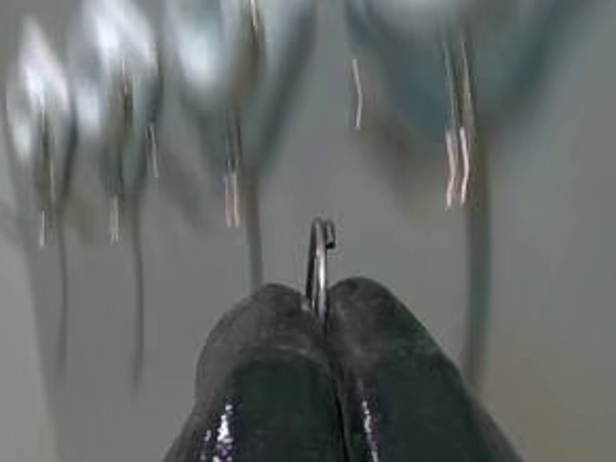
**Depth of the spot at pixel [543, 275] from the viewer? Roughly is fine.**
Roughly 11 cm.

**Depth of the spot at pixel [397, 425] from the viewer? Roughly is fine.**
Roughly 7 cm.

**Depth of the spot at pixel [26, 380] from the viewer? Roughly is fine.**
Roughly 33 cm.

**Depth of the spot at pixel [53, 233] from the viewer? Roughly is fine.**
Roughly 27 cm.

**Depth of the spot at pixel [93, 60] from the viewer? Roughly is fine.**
Roughly 21 cm.

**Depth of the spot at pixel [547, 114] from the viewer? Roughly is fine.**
Roughly 11 cm.

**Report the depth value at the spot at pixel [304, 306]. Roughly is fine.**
Roughly 10 cm.

